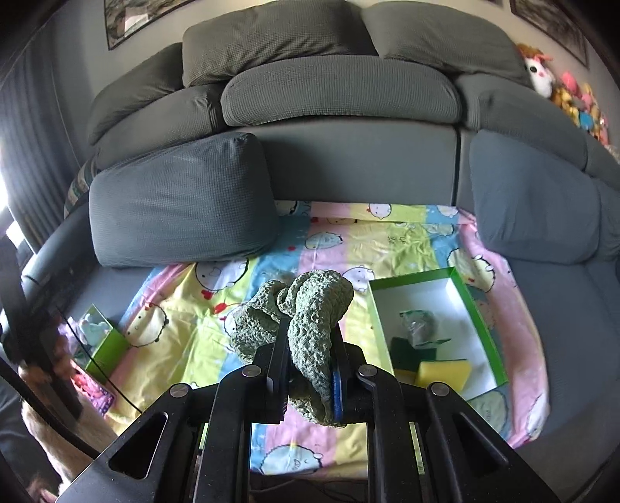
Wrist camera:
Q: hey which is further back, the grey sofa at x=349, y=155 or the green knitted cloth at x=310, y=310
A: grey sofa
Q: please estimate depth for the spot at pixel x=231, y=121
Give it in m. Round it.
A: 0.59
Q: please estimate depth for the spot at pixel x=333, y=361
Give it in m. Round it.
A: 0.08
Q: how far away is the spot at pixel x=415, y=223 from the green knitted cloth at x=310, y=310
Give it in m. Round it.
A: 0.69
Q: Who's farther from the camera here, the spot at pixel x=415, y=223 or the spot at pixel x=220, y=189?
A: spot at pixel x=415, y=223
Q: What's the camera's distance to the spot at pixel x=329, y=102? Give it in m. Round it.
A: 0.54
